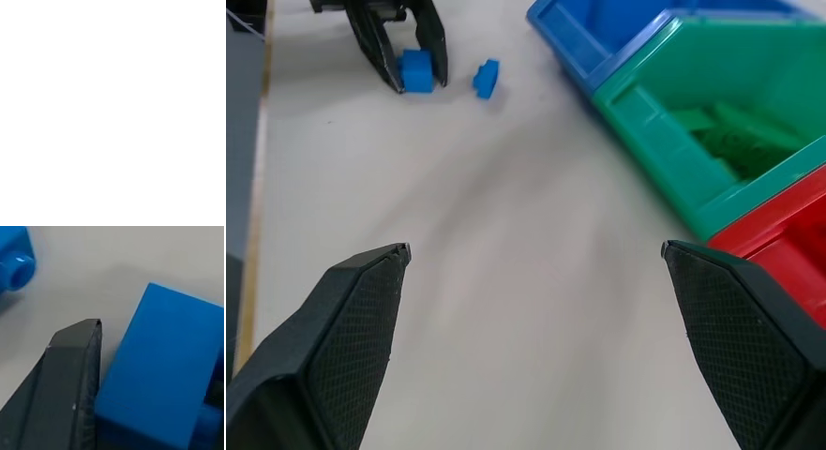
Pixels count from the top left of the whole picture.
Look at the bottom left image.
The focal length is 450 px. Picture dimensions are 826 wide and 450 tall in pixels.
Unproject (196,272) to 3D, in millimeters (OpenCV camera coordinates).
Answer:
(20, -16, 106)

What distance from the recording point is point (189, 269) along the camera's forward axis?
107 millimetres

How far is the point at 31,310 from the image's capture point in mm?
111

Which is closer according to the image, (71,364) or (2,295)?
(71,364)

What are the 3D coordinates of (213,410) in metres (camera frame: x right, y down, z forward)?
(0.020, 0.014, 0.087)

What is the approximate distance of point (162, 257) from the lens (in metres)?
0.11

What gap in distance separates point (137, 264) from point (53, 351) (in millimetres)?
38

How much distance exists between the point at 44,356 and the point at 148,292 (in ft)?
0.10

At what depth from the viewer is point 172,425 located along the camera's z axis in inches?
3.26

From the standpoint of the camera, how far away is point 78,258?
115 millimetres

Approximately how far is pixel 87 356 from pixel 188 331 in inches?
0.93

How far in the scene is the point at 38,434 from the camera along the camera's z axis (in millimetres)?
67

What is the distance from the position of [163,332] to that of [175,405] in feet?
0.05

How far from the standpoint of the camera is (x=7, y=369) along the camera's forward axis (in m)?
0.10

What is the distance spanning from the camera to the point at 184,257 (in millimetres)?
109
